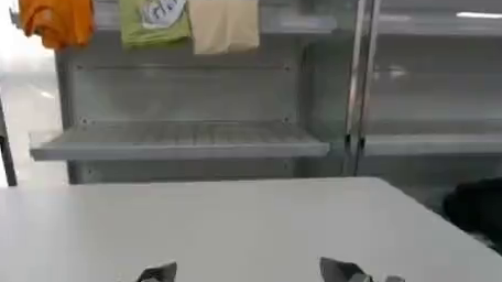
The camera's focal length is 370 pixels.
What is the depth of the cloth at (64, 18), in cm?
95.8
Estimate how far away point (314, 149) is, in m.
1.15
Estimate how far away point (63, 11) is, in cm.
95.0
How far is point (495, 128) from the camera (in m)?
1.43
